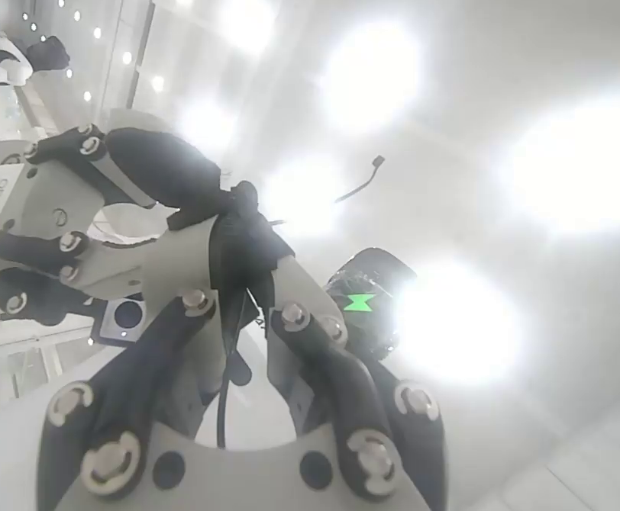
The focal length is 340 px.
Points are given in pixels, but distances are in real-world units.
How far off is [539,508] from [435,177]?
268.4 centimetres

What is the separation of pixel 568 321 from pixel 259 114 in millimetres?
3479

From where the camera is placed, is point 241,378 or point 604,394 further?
point 604,394

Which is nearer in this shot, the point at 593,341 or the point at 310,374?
the point at 310,374

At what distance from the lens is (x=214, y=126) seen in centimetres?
440.4

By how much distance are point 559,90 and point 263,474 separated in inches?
131.62

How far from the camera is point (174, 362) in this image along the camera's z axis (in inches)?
3.02

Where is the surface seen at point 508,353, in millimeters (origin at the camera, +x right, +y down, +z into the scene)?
(1505, 743, 3093)

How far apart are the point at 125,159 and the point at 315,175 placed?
144.74 inches

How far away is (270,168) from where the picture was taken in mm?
3999

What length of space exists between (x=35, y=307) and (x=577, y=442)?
12.682 ft

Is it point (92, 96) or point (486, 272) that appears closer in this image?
point (486, 272)

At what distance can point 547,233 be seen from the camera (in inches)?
111.11

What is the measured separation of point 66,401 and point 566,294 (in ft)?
10.968

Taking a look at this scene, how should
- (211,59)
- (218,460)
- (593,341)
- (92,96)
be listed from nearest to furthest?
(218,460) → (593,341) → (211,59) → (92,96)

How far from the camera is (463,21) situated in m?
2.901

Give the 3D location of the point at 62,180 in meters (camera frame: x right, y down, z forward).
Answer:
(-0.110, -0.033, 0.131)

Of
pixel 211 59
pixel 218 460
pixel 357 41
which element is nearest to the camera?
pixel 218 460

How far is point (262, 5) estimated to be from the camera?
3.822 m

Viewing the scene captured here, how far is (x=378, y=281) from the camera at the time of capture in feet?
2.028

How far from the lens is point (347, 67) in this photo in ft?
11.161

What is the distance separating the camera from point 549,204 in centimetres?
278.0

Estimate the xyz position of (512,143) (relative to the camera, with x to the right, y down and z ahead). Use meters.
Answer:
(1.483, -0.871, 2.831)
